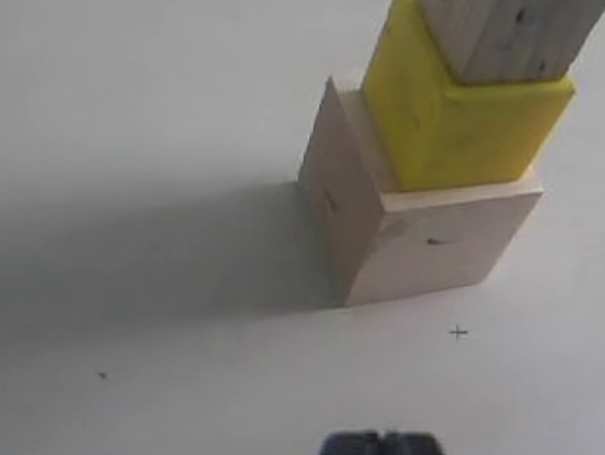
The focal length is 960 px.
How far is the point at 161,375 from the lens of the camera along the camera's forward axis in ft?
1.389

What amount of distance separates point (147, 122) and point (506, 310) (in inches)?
8.16

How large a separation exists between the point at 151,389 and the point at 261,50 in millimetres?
221

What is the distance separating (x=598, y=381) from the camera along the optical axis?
1.521ft

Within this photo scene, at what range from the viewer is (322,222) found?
473 mm

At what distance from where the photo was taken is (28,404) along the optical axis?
15.98 inches

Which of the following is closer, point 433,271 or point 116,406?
point 116,406

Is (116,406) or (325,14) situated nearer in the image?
(116,406)

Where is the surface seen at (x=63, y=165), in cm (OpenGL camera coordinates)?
(-11.5, 3.0, -48.0)

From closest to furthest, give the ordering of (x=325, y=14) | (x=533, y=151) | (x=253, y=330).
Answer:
(x=533, y=151)
(x=253, y=330)
(x=325, y=14)

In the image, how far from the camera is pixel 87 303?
438 millimetres

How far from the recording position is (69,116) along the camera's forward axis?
0.498 m

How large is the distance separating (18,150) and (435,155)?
0.691ft

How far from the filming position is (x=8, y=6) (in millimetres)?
534

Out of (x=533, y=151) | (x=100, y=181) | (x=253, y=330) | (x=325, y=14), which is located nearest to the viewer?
(x=533, y=151)

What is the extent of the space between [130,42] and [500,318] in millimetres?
249

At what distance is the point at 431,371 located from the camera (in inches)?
17.70

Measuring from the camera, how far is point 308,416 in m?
0.425

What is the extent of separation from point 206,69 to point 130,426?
213 mm

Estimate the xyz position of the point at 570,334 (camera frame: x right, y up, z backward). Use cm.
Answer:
(13.6, -5.4, -47.7)

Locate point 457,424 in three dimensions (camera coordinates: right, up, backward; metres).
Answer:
(0.071, -0.090, -0.435)

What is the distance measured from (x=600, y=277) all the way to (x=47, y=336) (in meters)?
0.279
